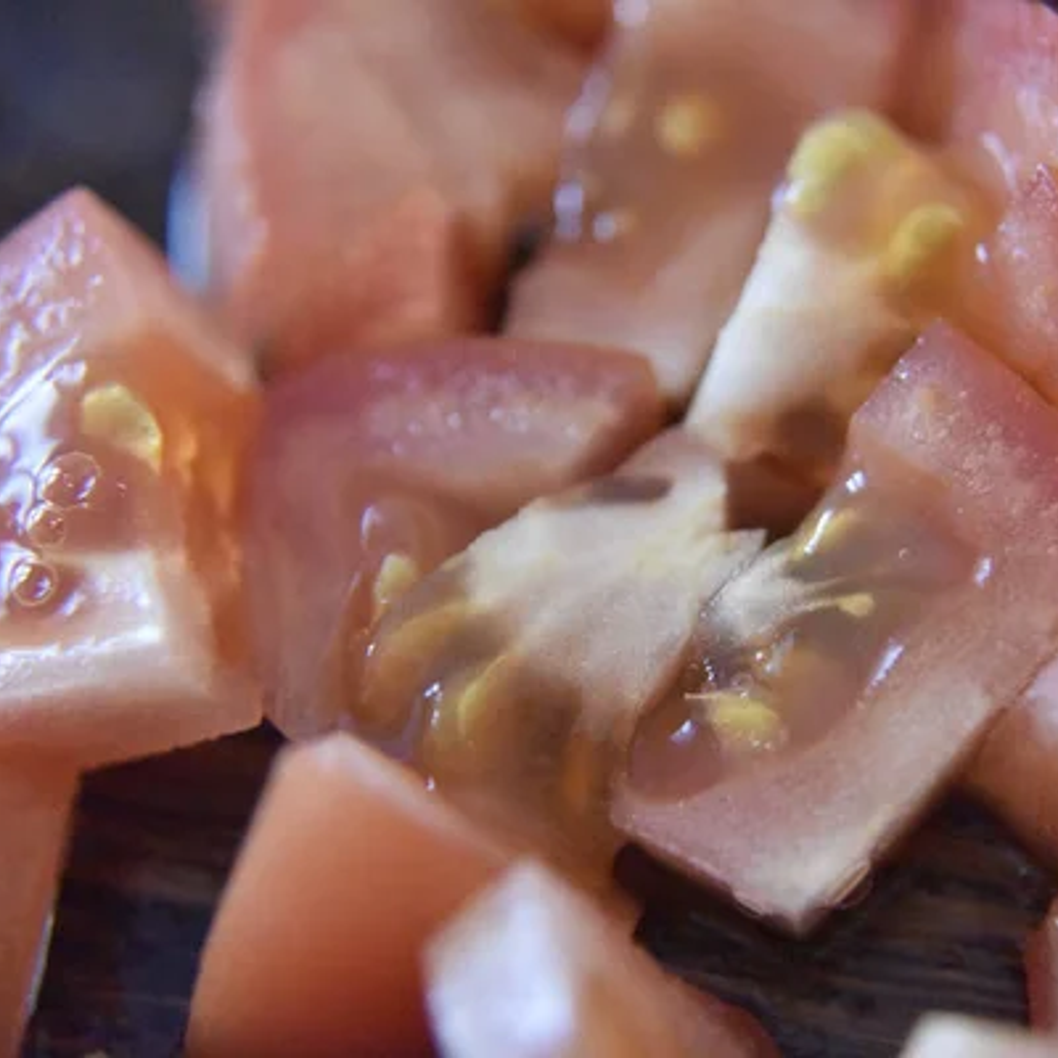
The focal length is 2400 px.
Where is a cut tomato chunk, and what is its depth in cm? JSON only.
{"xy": [876, 636], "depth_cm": 9.6}
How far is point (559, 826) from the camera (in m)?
0.10
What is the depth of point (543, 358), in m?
0.10
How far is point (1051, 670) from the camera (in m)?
0.09
